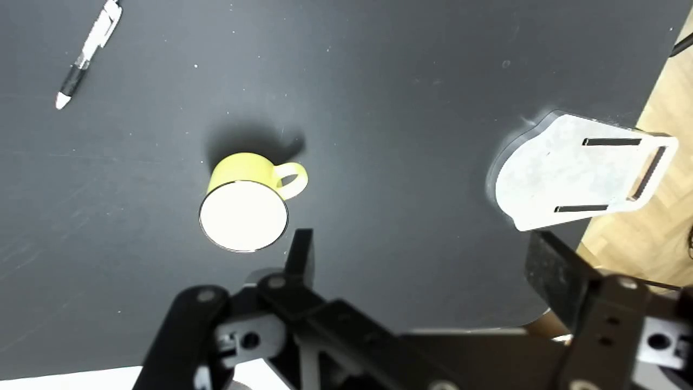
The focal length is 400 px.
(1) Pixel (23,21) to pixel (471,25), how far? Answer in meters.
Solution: Straight line: 0.463 m.
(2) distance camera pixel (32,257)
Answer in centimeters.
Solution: Maybe 51.4 cm.
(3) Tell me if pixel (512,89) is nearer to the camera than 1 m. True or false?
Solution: True.
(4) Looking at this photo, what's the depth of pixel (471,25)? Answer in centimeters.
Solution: 46.2 cm or so.
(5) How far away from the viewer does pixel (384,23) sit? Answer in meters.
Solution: Approximately 0.443 m.
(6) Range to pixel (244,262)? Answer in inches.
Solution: I'd say 22.9 in.
